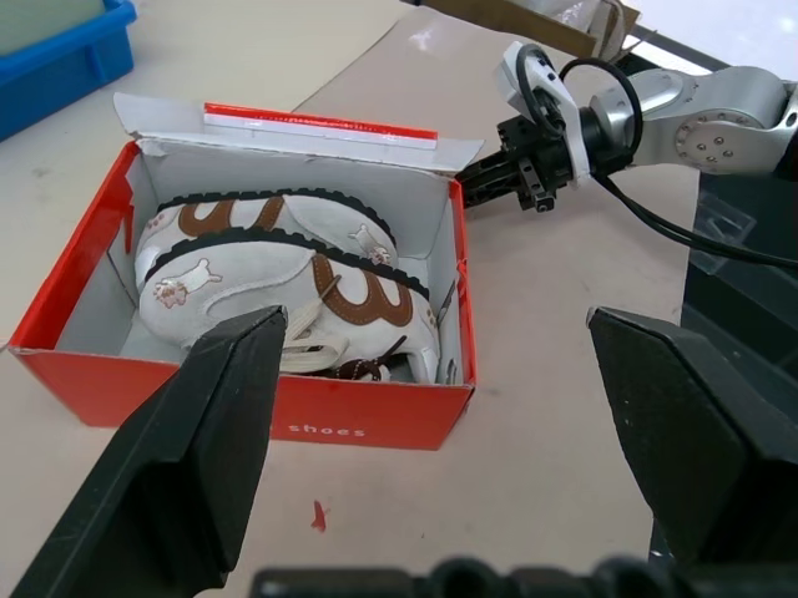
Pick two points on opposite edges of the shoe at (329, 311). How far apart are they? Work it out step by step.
Actual size ~ 15.4 cm
Opposite edges: (151, 269), (438, 337)
Size in the image = sqrt((438 - 151)**2 + (337 - 269)**2) = 295 px
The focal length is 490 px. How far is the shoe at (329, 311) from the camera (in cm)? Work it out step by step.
Depth = focal length * actual size / size in the image = 490 * 15.4 / 295 = 25.6 cm
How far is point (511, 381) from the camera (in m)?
0.314
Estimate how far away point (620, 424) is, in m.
0.090
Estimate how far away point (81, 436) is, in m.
0.259
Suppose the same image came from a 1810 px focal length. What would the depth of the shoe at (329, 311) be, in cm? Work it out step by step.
Depth = focal length * actual size / size in the image = 1810 * 15.4 / 295 = 94.5 cm
